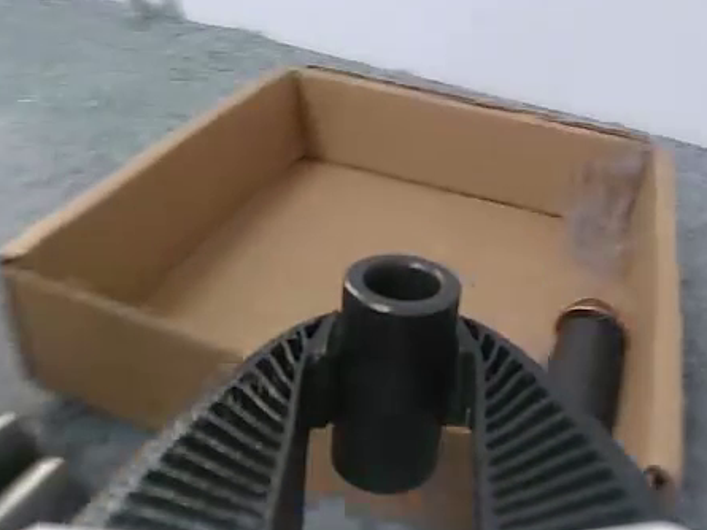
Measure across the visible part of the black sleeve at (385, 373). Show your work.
Actual span ≈ 2.1 cm
Opposite edges: (332, 372), (457, 375)
Apparent span = √((457 − 332)² + (375 − 372)²) = 125 px
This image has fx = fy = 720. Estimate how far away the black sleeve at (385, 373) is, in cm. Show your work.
Distance from the camera = focal length × actual span ÷ apparent span = 720 × 2.1 ÷ 125 = 12.1 cm
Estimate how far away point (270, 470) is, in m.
0.09
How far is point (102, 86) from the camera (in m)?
0.40
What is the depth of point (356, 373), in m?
0.12
